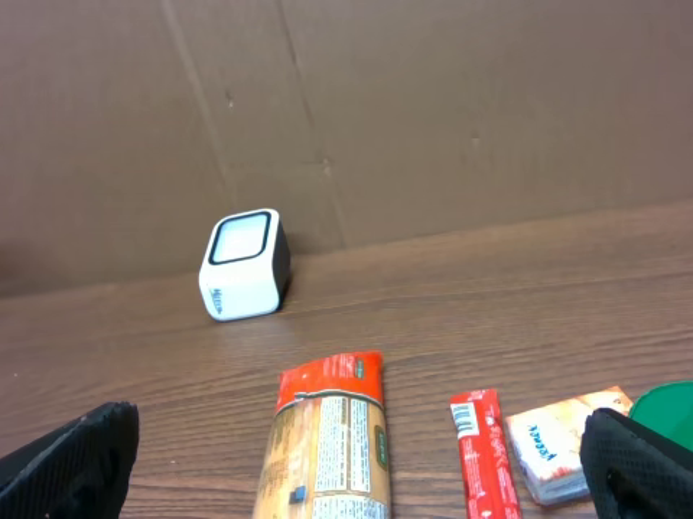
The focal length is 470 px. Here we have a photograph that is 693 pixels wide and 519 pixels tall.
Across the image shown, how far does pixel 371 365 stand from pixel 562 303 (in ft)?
0.619

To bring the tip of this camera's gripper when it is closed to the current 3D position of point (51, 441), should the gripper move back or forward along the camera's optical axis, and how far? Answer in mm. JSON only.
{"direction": "back", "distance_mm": 20}

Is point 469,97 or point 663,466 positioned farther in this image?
point 469,97

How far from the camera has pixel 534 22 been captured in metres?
0.485

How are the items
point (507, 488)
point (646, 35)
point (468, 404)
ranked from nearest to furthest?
point (507, 488), point (468, 404), point (646, 35)

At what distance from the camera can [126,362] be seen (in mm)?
519

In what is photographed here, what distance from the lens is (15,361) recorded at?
59.1cm

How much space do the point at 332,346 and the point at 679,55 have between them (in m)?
0.466

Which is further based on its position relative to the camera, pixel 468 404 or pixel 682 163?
pixel 682 163

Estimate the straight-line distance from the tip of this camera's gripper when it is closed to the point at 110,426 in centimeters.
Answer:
4.7

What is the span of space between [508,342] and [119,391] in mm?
378

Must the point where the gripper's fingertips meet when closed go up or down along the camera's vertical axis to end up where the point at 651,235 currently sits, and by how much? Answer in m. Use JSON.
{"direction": "up", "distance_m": 0.060}

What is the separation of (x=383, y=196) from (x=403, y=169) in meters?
0.046

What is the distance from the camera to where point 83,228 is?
743 millimetres

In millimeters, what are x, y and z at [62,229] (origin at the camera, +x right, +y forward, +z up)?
(-451, 753, 47)

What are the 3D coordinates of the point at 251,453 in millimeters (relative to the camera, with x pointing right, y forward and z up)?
(-70, 352, -145)

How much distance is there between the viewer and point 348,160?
600mm

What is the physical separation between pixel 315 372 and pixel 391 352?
0.089 m

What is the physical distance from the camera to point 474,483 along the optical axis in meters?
0.273

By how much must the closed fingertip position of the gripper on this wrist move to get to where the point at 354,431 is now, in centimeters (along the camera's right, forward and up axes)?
(0.3, 20.7, -7.7)

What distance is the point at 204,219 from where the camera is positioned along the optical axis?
0.688 metres

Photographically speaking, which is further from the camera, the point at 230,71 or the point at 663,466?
the point at 230,71

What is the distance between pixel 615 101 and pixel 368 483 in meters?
0.478

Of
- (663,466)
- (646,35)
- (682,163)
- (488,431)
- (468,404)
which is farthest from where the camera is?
(682,163)

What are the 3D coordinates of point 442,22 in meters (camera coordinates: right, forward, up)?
(0.105, 0.504, 0.259)

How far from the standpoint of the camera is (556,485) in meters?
0.248

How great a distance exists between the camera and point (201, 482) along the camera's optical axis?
33.8 centimetres
